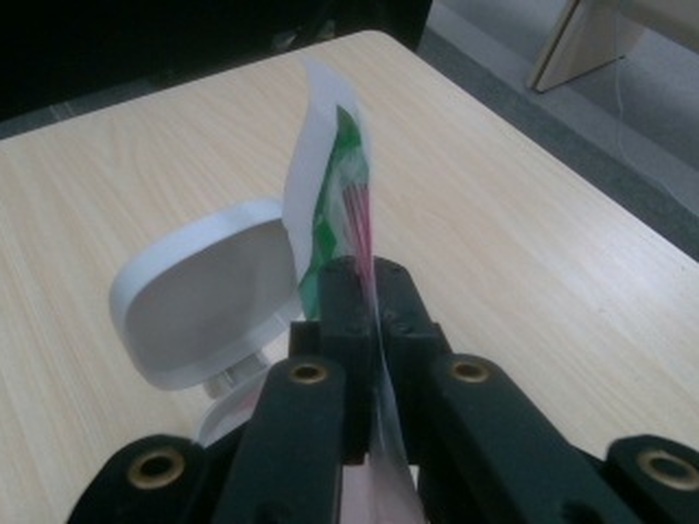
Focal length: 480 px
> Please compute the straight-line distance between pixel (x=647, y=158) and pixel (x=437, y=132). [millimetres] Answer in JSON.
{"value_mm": 1358}
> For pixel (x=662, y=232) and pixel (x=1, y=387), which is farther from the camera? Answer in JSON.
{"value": "pixel (x=662, y=232)"}
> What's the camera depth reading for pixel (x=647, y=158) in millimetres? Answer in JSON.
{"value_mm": 1530}
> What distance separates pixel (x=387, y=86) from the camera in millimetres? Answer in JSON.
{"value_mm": 506}
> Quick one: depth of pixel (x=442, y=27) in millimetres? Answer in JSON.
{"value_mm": 1863}
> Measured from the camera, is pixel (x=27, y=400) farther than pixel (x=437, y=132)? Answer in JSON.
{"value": false}
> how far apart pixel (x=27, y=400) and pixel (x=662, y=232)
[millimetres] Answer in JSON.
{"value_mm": 1509}
